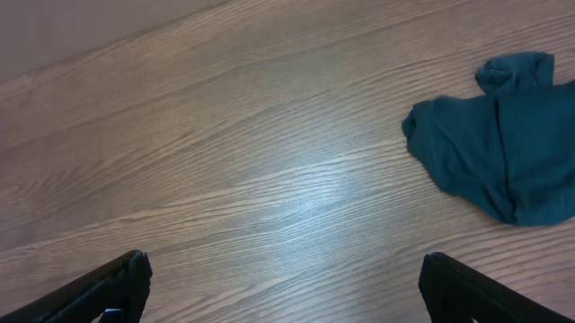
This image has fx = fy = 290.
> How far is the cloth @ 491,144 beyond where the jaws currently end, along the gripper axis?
32.0 centimeters
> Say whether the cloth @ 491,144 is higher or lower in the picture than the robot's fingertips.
higher
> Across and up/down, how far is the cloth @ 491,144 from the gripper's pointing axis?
right: 29.7 centimeters, down: 8.1 centimeters
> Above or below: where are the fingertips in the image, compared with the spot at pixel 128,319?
above
